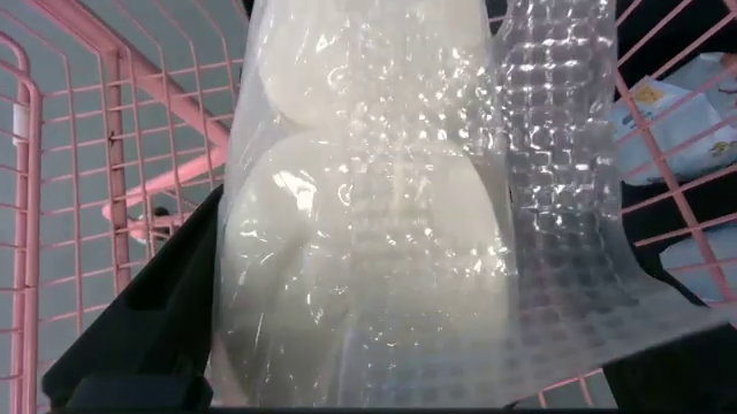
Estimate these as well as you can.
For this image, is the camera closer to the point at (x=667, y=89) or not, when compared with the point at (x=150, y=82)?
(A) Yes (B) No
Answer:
A
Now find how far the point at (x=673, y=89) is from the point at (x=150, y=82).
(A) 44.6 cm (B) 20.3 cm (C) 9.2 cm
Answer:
A
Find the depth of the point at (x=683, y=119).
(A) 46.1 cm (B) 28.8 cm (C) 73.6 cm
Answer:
B
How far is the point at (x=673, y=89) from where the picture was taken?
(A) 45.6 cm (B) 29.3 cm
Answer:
B
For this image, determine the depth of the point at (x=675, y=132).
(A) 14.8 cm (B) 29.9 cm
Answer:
B
